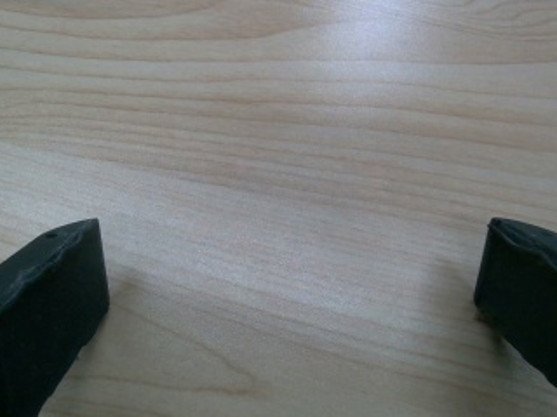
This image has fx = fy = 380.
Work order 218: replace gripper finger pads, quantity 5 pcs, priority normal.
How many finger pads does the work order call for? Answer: The work order calls for 5 pcs.
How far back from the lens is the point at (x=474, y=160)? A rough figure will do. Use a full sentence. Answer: In this image, the depth of the point at (x=474, y=160) is roughly 0.12 metres.
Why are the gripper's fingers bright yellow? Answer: They're actually black or very dark.
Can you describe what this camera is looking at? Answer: The view looks down at a pale surface with a wavy wood grain, with a soft patch of light reflecting near the top. Two dark gripper fingers reach in from the lower left and right edges, and nothing is lying between them.
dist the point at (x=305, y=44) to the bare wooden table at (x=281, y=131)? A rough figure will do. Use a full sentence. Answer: The 3D distance between the point at (x=305, y=44) and the bare wooden table at (x=281, y=131) comes to 0.04 metres.
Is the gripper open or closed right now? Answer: It's open.
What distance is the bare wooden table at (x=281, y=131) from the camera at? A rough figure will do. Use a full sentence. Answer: Seen from the camera, the bare wooden table at (x=281, y=131) lies at a depth of 0.12 metres.
